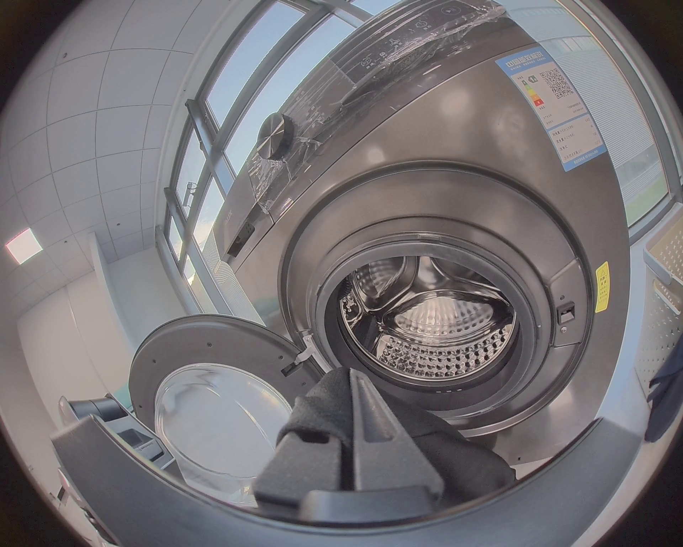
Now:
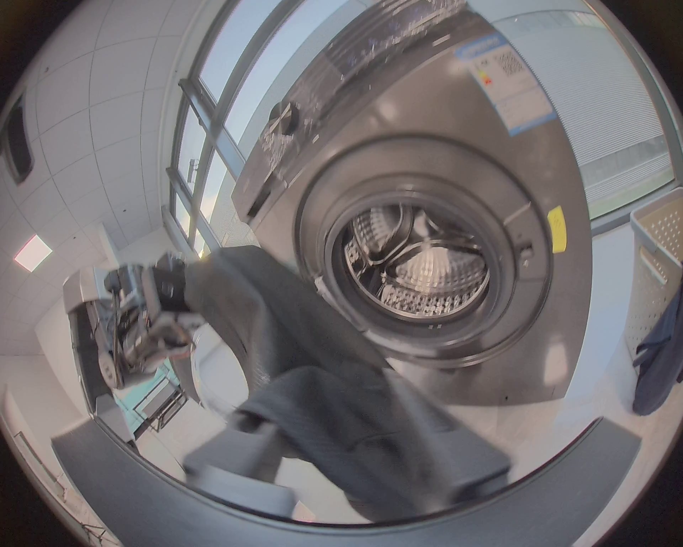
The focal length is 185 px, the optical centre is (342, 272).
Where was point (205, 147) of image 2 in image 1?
[203, 172]
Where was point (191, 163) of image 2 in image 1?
[188, 187]
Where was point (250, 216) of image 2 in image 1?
[230, 254]
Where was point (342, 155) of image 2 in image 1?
[345, 186]
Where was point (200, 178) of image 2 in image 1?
[195, 203]
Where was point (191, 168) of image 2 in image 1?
[188, 192]
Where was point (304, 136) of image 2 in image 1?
[299, 159]
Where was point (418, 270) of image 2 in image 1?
[420, 318]
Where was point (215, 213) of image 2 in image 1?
[209, 240]
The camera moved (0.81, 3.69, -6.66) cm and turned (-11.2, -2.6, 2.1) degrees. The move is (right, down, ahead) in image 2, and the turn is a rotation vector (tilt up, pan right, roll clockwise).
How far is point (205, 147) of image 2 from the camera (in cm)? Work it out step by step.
Same point in image 1: (203, 172)
Lens distortion: too large to triangulate
Estimated depth: about 143.7 cm
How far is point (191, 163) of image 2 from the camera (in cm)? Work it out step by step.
Same point in image 1: (188, 187)
Lens distortion: too large to triangulate
Estimated depth: about 167.8 cm
